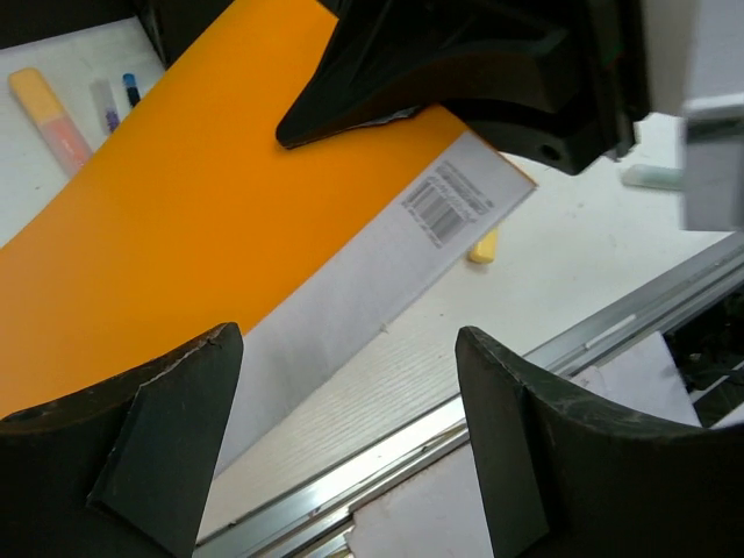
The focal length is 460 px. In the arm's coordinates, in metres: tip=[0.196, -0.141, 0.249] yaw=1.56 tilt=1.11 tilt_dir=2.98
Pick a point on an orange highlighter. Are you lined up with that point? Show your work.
Orange highlighter: at (29, 86)
Going straight down, the gripper lands at: (346, 334)
Error right in the image: about -0.191 m
Error up in the image: about 0.199 m
Image right, in the arm's axes = (cos(yaw), sin(yaw)) = (cos(1.56), sin(1.56)) = (0.011, 1.000)
Image up, in the arm's axes = (-sin(yaw), cos(yaw)) = (-1.000, 0.011)
Move = error right * image right + error up * image up = -0.191 * (0.011, 1.000) + 0.199 * (-1.000, 0.011) = (-0.201, -0.189) m
Target = tip + move = (0.196, -0.141) + (-0.201, -0.189) = (-0.005, -0.330) m
Length of the move = sqrt((-0.201)^2 + (-0.189)^2) = 0.276 m
Lined up (within 0.02 m)? 0.276 >= 0.02, so no
